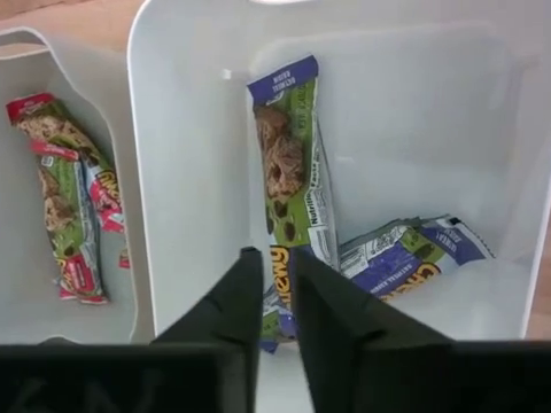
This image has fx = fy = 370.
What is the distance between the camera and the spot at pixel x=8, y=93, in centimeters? 23.4 cm
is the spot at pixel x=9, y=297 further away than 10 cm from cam yes
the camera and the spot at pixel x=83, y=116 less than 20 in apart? yes
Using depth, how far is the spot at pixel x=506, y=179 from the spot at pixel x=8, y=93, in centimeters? 29.0 cm
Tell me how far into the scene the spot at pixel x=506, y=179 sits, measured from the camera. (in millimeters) 163 mm
